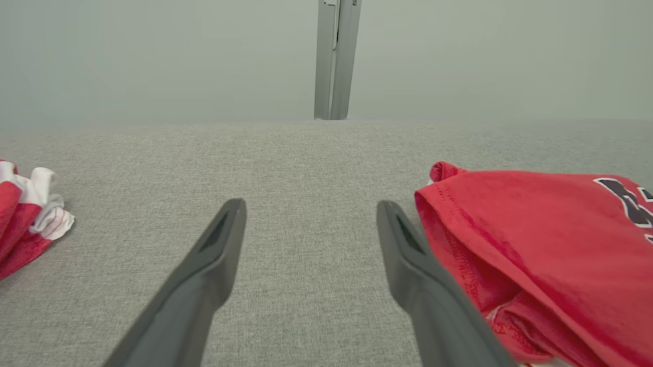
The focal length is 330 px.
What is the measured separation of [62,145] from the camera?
0.331 metres

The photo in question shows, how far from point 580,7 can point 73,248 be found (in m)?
0.969

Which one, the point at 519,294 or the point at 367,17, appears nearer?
the point at 519,294

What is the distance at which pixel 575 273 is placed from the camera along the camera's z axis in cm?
17.5

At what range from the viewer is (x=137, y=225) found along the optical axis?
228 millimetres

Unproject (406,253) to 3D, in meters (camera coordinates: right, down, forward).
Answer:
(0.021, 0.019, 0.088)

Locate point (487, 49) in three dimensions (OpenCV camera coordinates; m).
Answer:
(0.344, -0.290, 0.733)

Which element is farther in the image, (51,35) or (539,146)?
(51,35)

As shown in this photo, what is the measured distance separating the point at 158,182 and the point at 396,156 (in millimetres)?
228

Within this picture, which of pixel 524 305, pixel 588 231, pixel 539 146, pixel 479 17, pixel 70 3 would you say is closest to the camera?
pixel 524 305

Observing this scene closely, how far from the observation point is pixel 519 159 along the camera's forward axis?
34.9 centimetres

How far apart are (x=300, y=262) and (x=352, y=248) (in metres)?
0.037

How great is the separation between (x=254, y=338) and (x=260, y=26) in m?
0.600

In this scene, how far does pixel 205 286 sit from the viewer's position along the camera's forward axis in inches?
2.85

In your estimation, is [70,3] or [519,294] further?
[70,3]

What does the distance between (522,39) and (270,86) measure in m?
0.552

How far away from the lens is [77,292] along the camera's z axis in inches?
7.06

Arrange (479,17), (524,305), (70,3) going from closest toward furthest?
(524,305) → (70,3) → (479,17)

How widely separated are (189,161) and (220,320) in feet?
0.591

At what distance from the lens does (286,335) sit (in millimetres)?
172

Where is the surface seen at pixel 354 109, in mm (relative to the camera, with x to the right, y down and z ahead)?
(62, -168, 755)

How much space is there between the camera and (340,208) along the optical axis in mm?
259

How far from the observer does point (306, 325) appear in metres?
0.177
